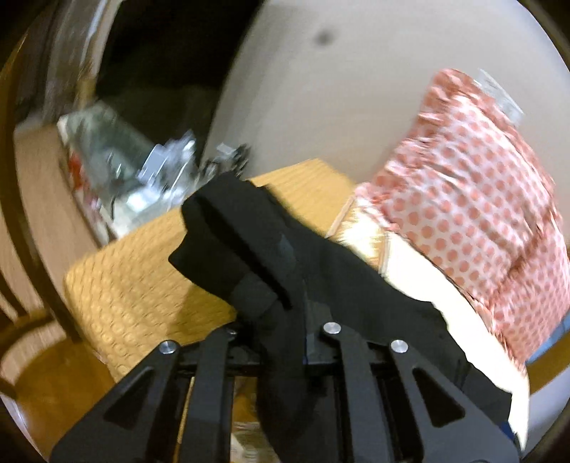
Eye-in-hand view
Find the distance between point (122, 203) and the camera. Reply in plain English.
Point (122, 203) is at a depth of 552 mm.
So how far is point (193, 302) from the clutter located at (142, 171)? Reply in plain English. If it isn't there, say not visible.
distance from point (193, 302) to the clutter located at (142, 171) is roughly 516 mm
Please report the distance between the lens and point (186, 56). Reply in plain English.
Relative to the camera, point (186, 56) sits at a depth of 428 mm.
